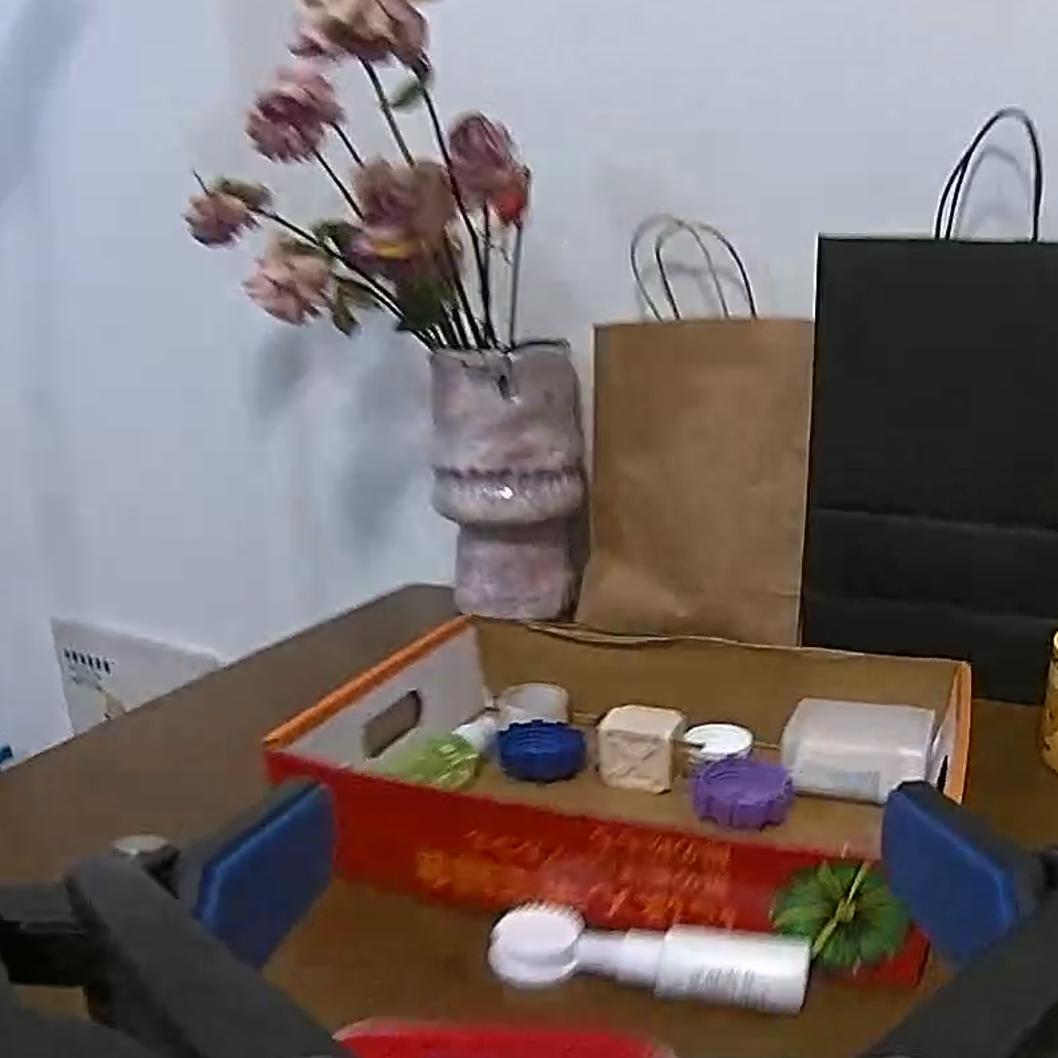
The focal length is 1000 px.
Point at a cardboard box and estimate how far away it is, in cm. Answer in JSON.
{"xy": [627, 858], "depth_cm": 41.1}
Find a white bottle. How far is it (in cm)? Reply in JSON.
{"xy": [539, 942], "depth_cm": 40.4}
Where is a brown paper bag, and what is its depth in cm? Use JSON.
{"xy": [702, 407], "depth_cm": 79.6}
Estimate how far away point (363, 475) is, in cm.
104.9
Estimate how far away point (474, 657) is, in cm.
67.2
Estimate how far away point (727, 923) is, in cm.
40.3
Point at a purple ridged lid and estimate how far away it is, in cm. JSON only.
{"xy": [731, 793], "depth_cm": 52.3}
